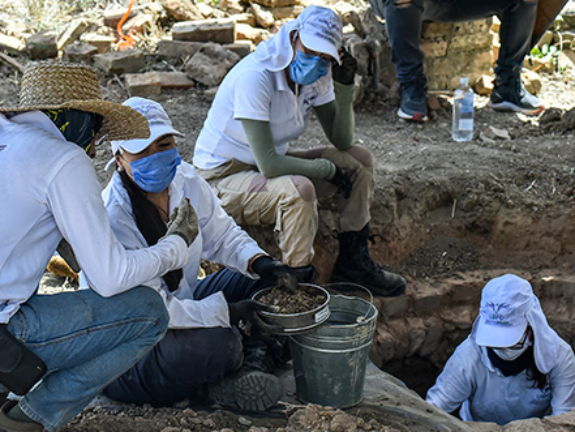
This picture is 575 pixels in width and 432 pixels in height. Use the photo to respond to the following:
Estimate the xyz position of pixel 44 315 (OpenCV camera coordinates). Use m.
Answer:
(-0.85, 0.35, 2.75)

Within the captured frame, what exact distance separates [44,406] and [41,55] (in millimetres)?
5272

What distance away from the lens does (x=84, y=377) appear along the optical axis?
286cm

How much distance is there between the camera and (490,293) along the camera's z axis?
15.3 feet

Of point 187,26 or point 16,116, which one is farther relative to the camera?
point 187,26

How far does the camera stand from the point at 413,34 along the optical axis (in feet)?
21.3

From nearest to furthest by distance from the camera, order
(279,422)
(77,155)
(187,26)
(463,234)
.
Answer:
(77,155)
(279,422)
(463,234)
(187,26)

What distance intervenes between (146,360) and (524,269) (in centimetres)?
332

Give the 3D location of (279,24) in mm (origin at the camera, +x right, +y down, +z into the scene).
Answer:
(-81, -1929, 8066)

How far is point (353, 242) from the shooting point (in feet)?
15.8

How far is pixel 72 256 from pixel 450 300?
3216 millimetres

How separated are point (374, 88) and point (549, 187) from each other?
1956 mm

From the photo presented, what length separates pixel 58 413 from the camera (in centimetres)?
284

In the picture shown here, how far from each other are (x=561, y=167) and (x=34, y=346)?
14.4 ft

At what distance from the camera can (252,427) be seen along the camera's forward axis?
3029 mm

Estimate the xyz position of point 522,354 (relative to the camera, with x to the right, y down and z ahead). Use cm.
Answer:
(136, 80, 476)

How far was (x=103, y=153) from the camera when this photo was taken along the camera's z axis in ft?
20.1

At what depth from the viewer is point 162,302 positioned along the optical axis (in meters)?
2.99

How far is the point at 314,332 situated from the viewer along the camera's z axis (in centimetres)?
342

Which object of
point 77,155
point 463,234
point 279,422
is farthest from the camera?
point 463,234

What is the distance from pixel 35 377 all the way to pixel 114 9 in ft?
20.2

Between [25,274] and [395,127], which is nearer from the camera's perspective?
[25,274]

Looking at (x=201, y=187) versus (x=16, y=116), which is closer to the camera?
(x=16, y=116)
